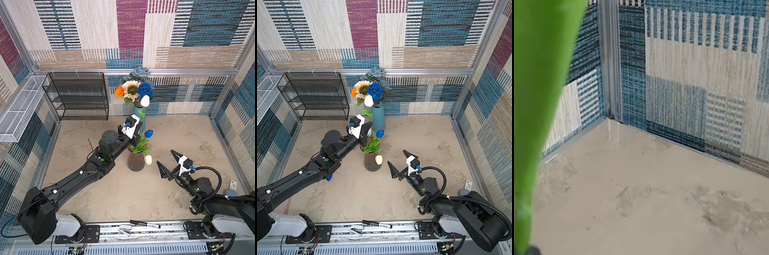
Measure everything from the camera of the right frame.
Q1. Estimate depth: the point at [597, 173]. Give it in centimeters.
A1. Around 69.6 cm.

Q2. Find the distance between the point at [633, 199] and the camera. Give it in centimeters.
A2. Around 64.6 cm.

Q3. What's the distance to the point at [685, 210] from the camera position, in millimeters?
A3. Around 637 mm.

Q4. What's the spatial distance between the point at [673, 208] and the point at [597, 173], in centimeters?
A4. Around 14.6 cm.

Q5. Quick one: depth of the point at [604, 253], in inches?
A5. Around 21.7 in.

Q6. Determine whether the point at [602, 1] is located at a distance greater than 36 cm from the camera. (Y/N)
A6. Y.

